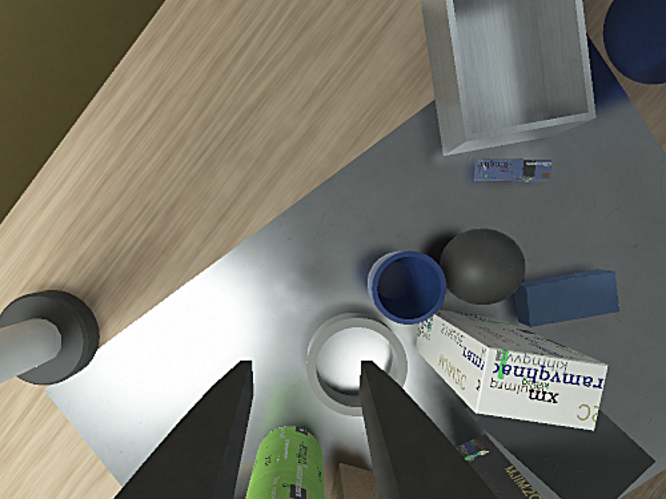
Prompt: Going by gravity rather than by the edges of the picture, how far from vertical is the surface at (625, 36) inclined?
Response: 0 deg

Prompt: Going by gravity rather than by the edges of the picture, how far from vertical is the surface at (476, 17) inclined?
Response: 90 deg

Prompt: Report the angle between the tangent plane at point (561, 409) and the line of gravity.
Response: 90 deg

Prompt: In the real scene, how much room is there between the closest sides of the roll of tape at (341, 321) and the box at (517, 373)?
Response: 0.015 m

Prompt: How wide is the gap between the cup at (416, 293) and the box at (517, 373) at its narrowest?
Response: 0.010 m

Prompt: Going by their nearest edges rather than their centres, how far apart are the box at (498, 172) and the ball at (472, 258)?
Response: 0.049 m

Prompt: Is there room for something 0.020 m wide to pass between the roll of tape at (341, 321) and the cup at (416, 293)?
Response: No

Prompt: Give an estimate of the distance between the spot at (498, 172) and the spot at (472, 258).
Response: 0.098 m

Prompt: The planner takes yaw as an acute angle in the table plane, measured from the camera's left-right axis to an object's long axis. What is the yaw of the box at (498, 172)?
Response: 1 deg

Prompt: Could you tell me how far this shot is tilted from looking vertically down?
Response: 4 deg

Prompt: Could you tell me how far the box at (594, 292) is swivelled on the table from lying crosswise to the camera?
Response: 10 deg

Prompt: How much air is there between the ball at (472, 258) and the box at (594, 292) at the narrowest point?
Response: 0.020 m

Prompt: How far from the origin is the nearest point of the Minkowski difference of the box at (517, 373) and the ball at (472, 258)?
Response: 0.014 m

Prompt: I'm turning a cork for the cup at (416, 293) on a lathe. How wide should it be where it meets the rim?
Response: 0.052 m

